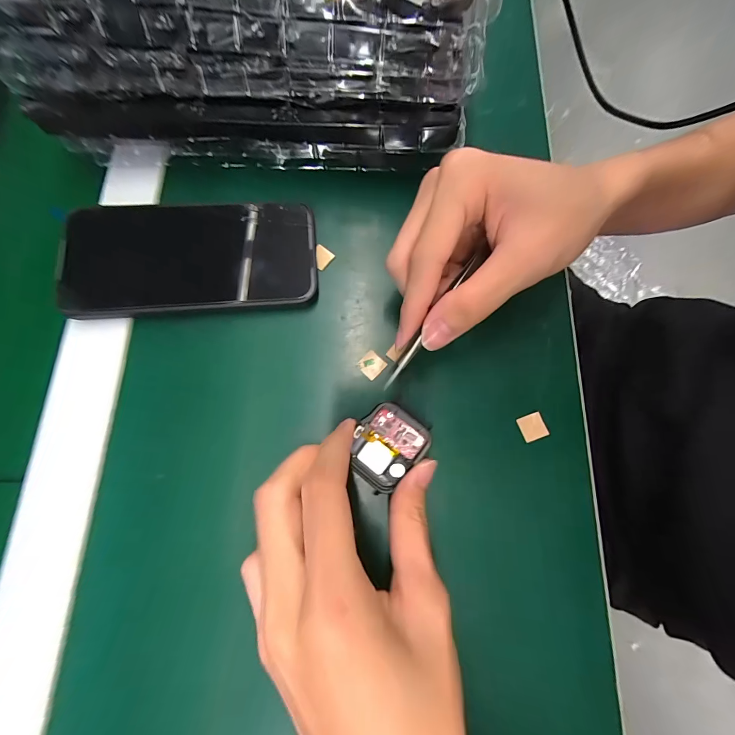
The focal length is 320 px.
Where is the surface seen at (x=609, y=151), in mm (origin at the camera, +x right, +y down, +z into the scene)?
(885, -780, 1165)

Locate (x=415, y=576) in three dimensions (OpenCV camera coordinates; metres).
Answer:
(0.022, 0.095, 0.147)

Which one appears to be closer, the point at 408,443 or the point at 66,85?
the point at 408,443

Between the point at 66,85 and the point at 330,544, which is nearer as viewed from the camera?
the point at 330,544

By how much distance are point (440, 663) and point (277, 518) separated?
87 mm

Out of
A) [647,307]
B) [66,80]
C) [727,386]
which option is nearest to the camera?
[66,80]

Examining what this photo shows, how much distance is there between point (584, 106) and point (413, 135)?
1.32 m

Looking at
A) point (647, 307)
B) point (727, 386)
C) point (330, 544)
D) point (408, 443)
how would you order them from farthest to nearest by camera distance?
point (647, 307), point (727, 386), point (408, 443), point (330, 544)

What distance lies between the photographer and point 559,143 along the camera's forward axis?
1.15 meters

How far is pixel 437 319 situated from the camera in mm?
168

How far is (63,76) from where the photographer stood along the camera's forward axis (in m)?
0.20

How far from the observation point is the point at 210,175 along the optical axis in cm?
25.4

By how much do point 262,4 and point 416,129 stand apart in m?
0.10

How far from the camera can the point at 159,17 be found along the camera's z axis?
0.18 m

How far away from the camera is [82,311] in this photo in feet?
0.68

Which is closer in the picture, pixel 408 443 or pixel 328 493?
pixel 328 493

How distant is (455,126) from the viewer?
20.8 centimetres

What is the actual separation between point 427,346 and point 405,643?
0.13 meters

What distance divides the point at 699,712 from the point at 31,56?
1.77 m

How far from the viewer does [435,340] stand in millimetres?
172

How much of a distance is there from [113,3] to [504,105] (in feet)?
0.88

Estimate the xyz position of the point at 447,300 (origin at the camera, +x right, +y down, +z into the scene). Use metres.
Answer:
(0.042, -0.034, 0.165)

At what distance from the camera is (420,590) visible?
14.3cm
